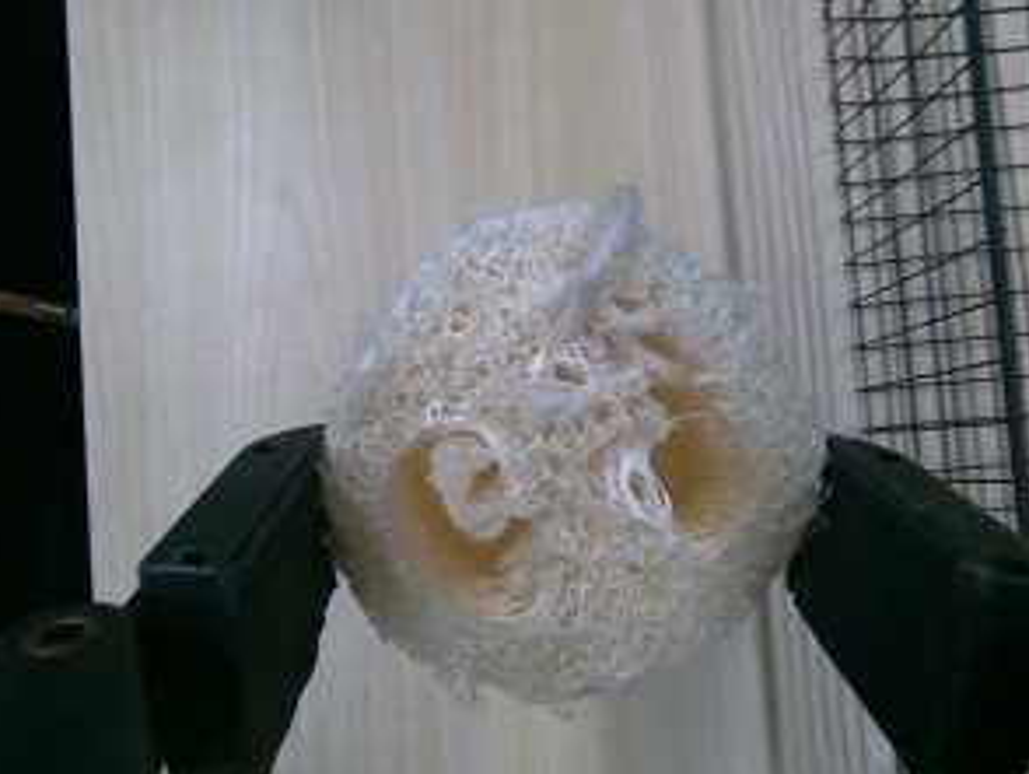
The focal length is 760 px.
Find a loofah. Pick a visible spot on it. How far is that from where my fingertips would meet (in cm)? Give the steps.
Where the fingertips would meet: pixel (548, 464), depth ≈ 11.2 cm
Loofah: pixel (575, 443), depth ≈ 7.5 cm
Ahead = object depth - fingertip depth = 7.5 - 11.2 = -3.7 cm
Right of the fingertips ≈ 0.0 cm
Down from the fingertips ≈ -0.4 cm
Total distance = √(ahead² + right² + down²) = √((-3.7)² + 0.0² + (-0.4)²) = 3.7 cm
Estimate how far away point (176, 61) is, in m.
0.250
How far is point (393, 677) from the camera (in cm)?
23.5
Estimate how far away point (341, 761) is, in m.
0.234
